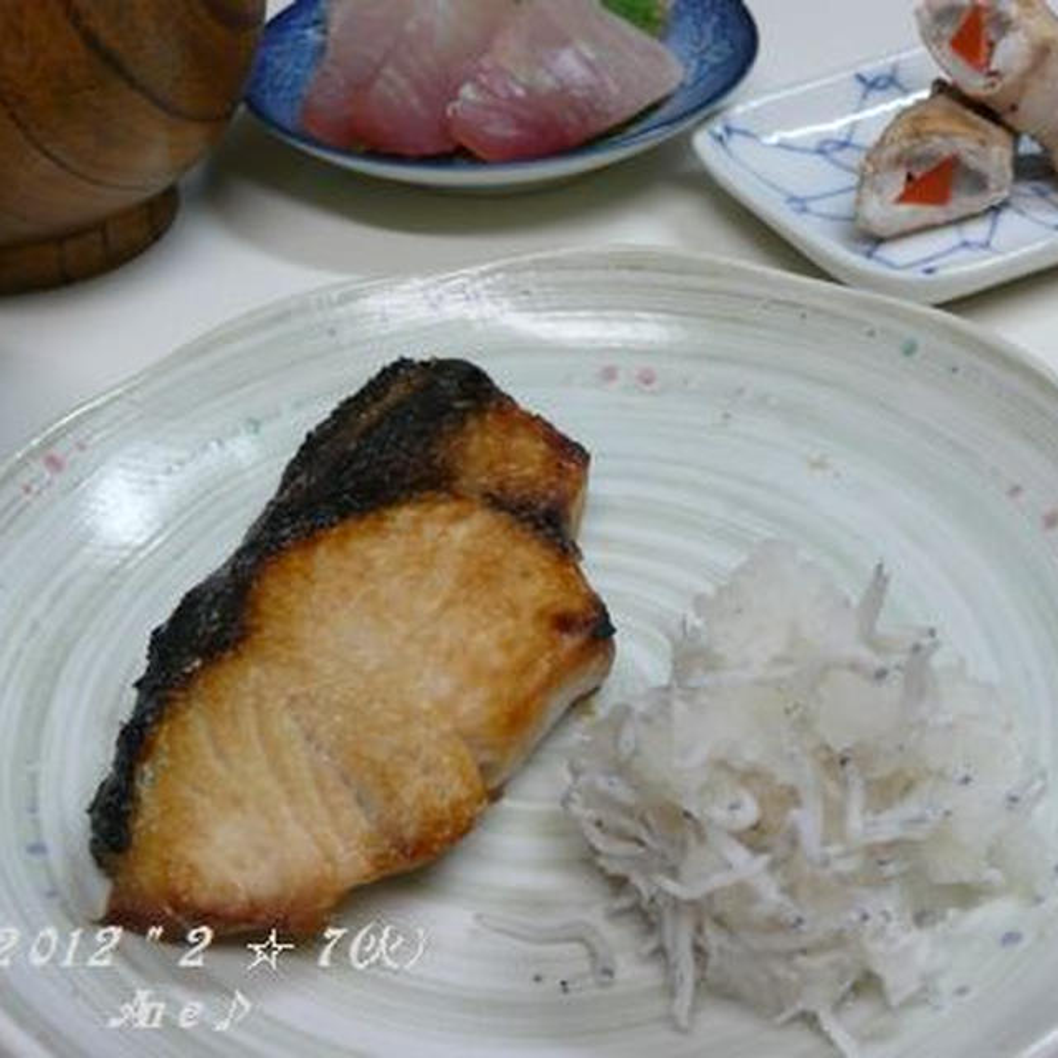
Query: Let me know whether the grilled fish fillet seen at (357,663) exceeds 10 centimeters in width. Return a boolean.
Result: false
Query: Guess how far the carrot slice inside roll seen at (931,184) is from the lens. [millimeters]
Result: About 650 millimeters.
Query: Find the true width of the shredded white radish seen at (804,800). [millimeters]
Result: 83 millimeters, roughly.
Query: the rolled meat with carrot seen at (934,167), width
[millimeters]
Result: 40 millimeters, roughly.
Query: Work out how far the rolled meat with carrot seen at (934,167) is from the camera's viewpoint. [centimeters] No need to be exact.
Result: About 65 centimeters.
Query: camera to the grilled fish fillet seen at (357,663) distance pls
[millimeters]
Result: Approximately 501 millimeters.
